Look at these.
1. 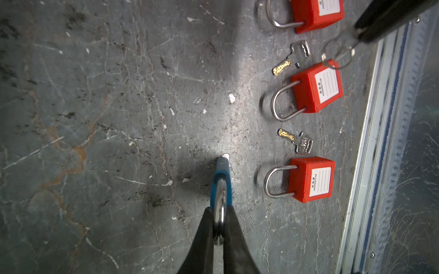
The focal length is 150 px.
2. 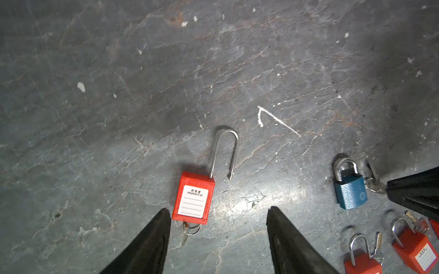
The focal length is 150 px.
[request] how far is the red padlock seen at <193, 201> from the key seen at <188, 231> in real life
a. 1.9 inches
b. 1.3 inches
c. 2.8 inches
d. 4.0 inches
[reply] a.
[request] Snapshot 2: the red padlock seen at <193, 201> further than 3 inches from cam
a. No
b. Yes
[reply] b.
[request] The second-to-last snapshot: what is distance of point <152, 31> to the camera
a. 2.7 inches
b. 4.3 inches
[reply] b.
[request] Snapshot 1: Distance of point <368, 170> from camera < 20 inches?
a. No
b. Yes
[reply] b.
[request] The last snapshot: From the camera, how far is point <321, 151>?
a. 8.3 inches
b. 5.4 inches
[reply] a.
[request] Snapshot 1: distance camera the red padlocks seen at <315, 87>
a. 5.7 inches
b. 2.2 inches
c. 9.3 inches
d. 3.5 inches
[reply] a.
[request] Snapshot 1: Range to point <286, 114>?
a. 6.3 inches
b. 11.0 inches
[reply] a.
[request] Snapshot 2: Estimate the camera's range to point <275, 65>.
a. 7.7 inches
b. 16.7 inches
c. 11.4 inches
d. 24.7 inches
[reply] a.
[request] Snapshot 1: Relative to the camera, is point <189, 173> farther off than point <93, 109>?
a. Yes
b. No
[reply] a.
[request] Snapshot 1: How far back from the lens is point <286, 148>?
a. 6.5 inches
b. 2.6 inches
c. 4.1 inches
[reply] a.
